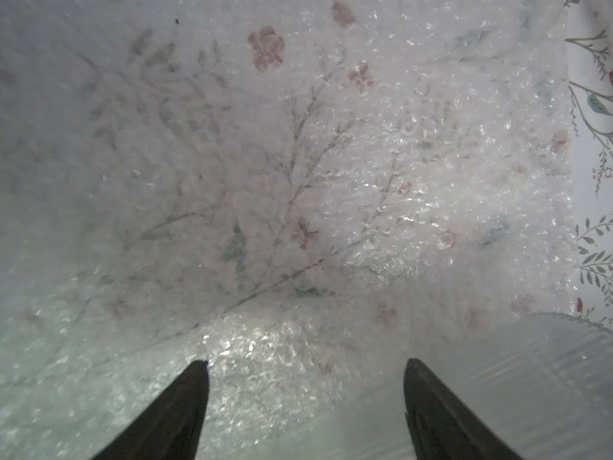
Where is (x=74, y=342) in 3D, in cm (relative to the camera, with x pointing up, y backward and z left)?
(-4.5, -11.2, 9.9)

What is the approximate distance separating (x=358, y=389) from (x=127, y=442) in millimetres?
108

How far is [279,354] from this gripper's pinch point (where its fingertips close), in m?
0.036

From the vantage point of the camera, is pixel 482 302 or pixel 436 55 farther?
pixel 482 302

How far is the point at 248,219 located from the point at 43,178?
80 mm

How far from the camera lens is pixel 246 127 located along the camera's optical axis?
0.114 m

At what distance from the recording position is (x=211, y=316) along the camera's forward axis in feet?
0.395

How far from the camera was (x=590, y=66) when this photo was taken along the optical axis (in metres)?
0.139

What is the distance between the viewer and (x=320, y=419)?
13.5cm

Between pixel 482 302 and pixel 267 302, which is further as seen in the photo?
pixel 482 302

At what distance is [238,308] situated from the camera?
0.401 feet

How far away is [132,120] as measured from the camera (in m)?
0.107

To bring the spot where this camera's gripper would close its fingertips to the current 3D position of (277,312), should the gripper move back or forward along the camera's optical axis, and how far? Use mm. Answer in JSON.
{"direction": "forward", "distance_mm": 30}

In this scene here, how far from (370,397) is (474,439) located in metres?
0.089

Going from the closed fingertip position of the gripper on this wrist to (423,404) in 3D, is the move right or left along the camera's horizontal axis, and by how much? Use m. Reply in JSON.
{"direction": "right", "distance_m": 0.034}

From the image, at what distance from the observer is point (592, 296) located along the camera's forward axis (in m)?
0.158

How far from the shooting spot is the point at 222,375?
0.124 metres

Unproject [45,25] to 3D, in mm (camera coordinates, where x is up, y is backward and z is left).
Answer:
(73, -99, 98)

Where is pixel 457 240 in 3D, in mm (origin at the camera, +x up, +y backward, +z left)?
(-5, -137, -82)

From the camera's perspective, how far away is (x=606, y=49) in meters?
0.139

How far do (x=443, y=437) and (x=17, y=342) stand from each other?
0.532ft

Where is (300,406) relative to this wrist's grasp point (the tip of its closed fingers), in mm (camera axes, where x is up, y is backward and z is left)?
(-35, -36, 5)

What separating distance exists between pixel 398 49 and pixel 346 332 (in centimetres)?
13.3

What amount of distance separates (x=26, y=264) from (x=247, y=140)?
101 millimetres
